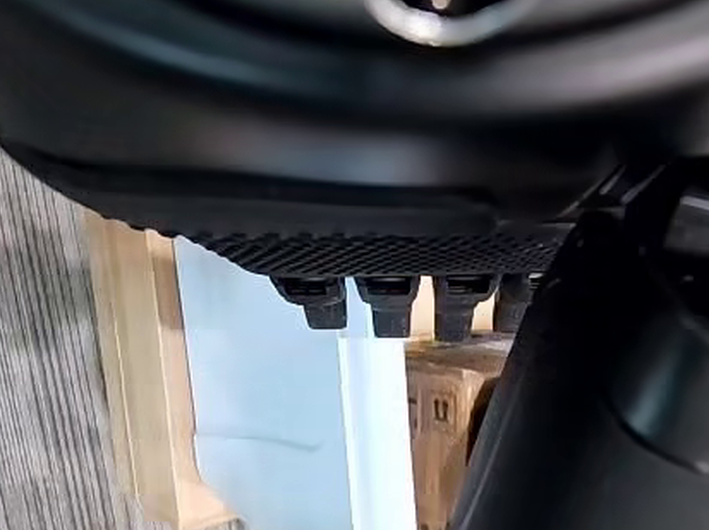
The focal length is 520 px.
How big is the depth gap between the spot at 107,299 and the spot at 428,259? Round it. Answer: 18 in
Let me know the depth of the spot at 641,403. Round it. Answer: 2 in
Next: the spot at 150,314 or the spot at 100,172, which is closer to the camera? Answer: the spot at 100,172
What's the range from the camera to the spot at 78,361? Round it. Answer: 24 in
In this image, is the spot at 344,211 over 6 in away from the camera? (Y/N) Answer: N
Using depth, how far is the spot at 78,361 from the spot at 428,259? Round it. Answer: 24 in
